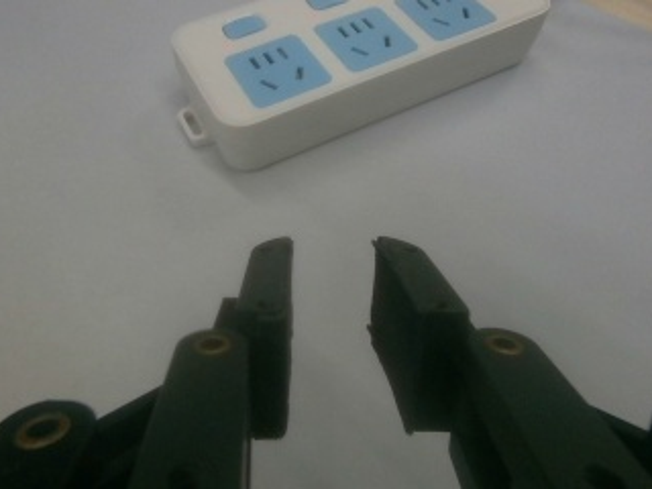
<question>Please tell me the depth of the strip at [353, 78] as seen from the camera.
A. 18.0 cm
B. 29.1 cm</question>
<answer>A</answer>
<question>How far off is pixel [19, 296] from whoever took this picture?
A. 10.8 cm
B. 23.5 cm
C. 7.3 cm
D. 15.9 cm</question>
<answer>D</answer>
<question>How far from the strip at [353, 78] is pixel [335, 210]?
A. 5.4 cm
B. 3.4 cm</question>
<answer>A</answer>
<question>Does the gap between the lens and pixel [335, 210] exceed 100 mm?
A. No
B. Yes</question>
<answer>B</answer>
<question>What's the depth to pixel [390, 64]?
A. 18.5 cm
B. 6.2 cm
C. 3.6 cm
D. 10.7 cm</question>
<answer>A</answer>
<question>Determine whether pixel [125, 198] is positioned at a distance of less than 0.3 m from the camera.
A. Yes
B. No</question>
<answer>A</answer>
